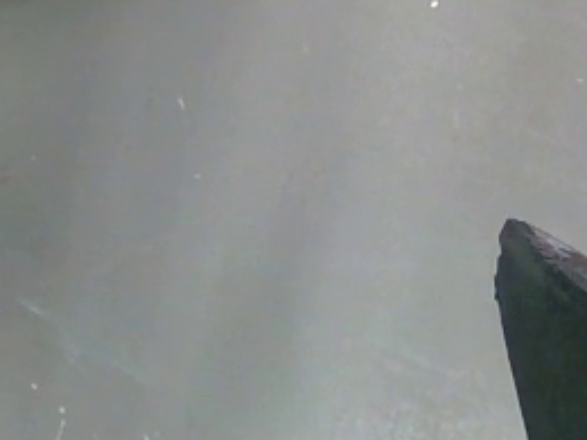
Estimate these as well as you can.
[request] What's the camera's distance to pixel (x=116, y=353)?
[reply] 30.6 cm
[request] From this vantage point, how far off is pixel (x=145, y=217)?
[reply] 31.5 cm
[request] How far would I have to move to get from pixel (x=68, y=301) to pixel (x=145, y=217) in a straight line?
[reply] 4.0 cm
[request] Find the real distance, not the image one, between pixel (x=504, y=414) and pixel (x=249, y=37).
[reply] 16.8 cm
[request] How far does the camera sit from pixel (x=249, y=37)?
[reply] 33.4 cm
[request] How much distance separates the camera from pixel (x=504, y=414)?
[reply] 33.4 cm
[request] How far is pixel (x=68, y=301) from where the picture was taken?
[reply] 30.5 cm
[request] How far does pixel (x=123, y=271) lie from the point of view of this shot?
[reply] 31.1 cm
